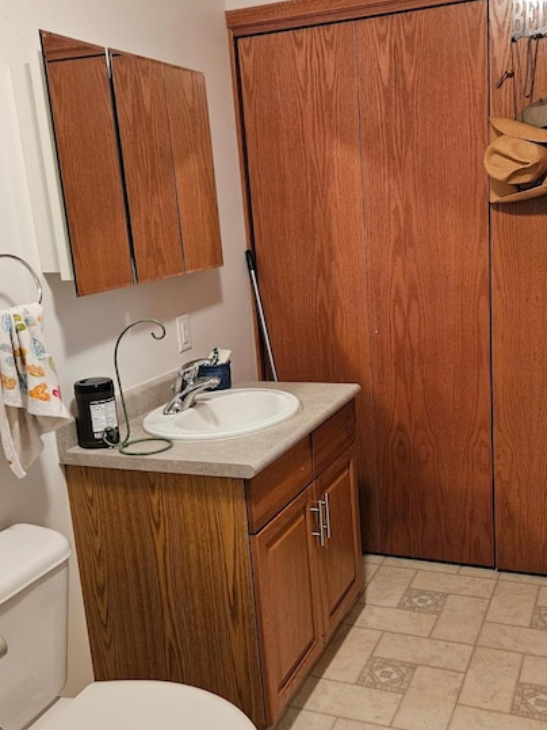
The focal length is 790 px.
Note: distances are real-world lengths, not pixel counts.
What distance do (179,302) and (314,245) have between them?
612 mm

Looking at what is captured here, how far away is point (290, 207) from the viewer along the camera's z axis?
2.90 metres

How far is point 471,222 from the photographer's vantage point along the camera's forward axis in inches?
104

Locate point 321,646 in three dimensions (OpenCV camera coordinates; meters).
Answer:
(0.14, 0.83, 2.30)

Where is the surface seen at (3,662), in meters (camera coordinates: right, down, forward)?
(-0.52, 0.57, 1.52)

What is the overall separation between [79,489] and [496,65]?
1.82 meters

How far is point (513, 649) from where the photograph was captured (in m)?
2.36

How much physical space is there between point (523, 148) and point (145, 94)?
115 cm

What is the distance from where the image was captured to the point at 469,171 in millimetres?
2609

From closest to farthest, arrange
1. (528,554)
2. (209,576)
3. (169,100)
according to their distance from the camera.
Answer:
(209,576) → (169,100) → (528,554)

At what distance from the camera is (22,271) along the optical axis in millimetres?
1929

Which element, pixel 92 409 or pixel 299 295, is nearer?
pixel 92 409

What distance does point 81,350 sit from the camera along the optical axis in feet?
6.96

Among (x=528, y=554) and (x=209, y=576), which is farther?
(x=528, y=554)

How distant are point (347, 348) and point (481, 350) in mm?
494

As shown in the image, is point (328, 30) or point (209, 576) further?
point (328, 30)

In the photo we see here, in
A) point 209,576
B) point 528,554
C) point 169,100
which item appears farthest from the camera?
point 528,554

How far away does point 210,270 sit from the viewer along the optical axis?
266cm

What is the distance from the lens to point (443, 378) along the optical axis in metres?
2.78

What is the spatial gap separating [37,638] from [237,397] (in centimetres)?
100

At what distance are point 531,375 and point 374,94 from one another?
1100 mm

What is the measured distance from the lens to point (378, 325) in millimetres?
2847

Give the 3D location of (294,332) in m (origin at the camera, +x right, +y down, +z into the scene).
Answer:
(0.08, -0.12, 3.00)
